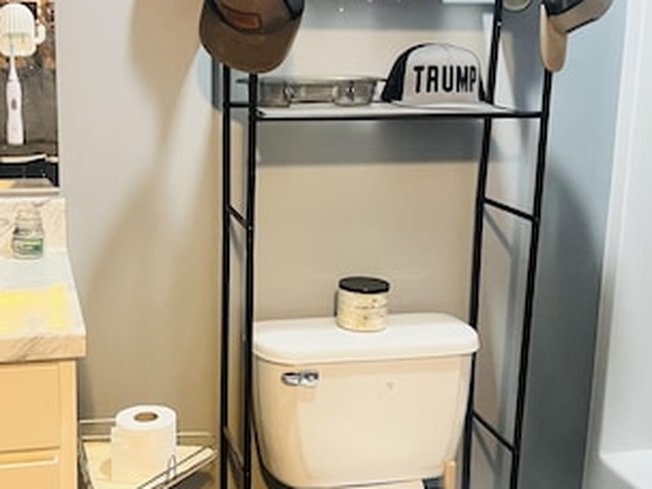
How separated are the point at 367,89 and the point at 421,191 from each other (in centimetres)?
28

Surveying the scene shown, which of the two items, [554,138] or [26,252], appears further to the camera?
[554,138]

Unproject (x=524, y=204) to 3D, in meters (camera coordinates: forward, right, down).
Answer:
(2.21, 0.43, -0.09)

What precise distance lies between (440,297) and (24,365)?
1.06 m

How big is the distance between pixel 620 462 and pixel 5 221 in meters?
1.44

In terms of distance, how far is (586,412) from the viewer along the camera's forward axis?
2.36 m

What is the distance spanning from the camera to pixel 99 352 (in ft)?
6.57

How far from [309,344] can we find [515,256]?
57 centimetres

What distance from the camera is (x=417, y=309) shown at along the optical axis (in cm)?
220

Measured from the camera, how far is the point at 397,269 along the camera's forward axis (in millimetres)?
2167

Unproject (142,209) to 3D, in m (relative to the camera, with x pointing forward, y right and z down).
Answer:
(1.97, -0.36, -0.07)

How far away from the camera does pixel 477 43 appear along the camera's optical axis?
2104mm

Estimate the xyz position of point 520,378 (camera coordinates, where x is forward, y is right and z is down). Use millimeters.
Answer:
(2150, 410, 285)

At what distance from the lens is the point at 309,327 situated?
2.02m

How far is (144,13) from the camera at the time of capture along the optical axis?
6.18 ft

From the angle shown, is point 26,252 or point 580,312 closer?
point 26,252

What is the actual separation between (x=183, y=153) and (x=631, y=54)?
0.98 meters

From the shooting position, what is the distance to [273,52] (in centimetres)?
175

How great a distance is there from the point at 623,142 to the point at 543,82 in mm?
283

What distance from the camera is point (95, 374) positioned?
2.01 m
